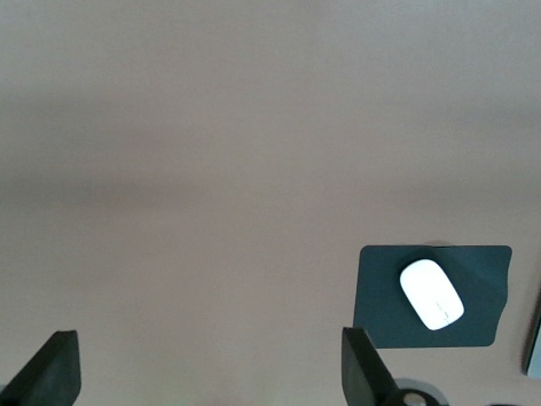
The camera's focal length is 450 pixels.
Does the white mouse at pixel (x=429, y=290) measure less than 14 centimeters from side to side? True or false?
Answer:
True.
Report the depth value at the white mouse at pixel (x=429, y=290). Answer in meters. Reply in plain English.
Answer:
Along the camera's viewing axis, the white mouse at pixel (x=429, y=290) is 0.578 meters out.
